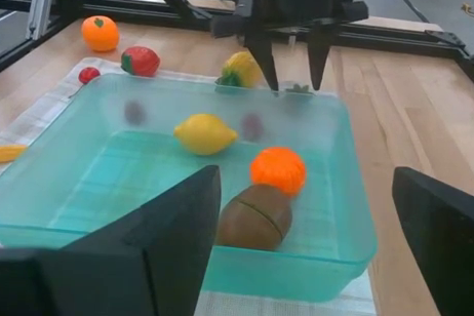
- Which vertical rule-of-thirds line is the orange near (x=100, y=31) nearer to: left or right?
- left
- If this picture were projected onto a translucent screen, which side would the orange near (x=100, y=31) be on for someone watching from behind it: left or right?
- right
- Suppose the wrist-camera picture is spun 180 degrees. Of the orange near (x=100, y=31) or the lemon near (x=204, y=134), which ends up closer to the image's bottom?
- the orange
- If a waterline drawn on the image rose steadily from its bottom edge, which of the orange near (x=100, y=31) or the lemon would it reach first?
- the lemon
